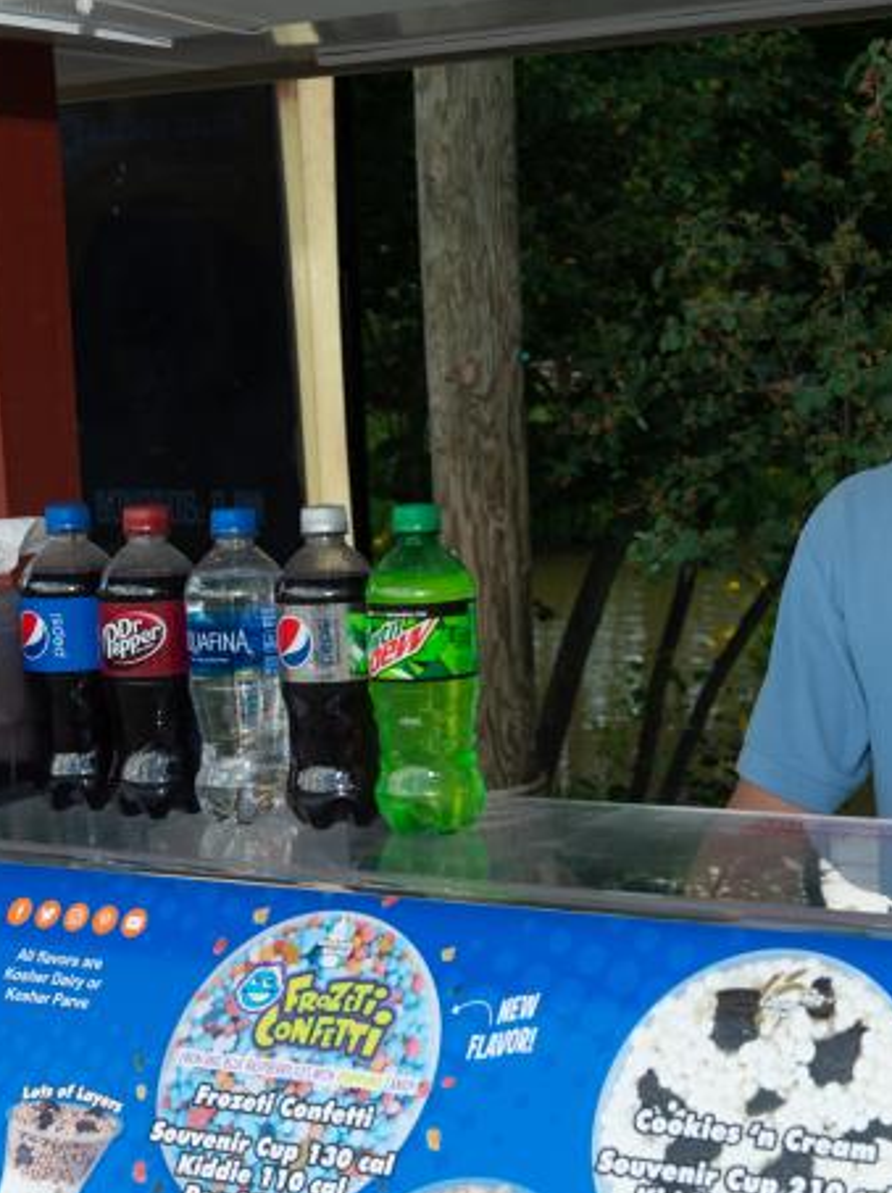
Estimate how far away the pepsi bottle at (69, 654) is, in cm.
232.0
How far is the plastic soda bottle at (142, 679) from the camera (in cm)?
226.8
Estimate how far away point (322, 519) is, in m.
2.197
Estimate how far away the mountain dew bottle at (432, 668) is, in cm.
211.5
